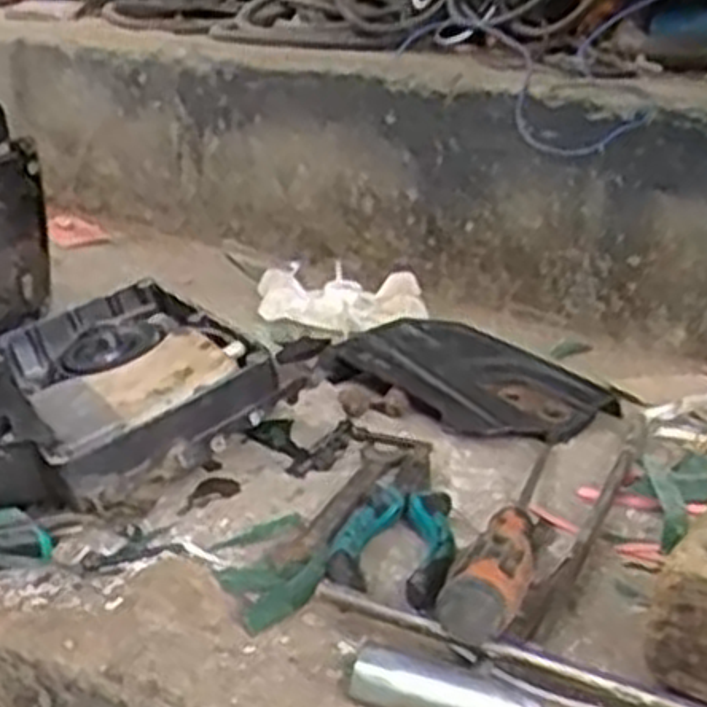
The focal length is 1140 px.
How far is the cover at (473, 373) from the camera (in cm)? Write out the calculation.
Endpoints: (328, 361), (619, 415)
Physical size: about 18.2 cm
Size in pixels = sqrt((619 - 328)^2 + (415 - 361)^2) = 296 px
Depth = focal length * physical size / size in pixels = 1140 * 18.2 / 296 = 70.1 cm
